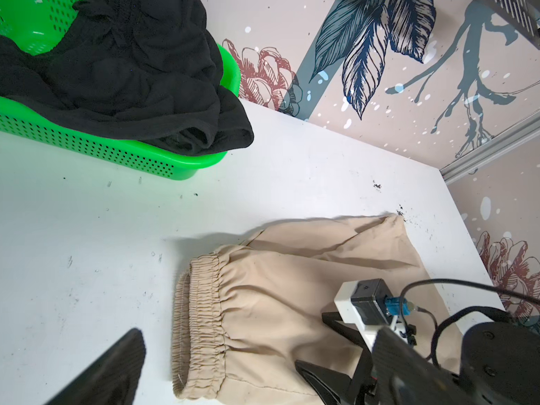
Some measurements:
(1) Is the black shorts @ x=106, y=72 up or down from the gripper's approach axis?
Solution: up
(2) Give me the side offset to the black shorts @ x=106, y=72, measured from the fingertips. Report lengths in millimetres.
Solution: 218 to the left
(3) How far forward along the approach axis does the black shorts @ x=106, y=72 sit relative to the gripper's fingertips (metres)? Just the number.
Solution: 0.331
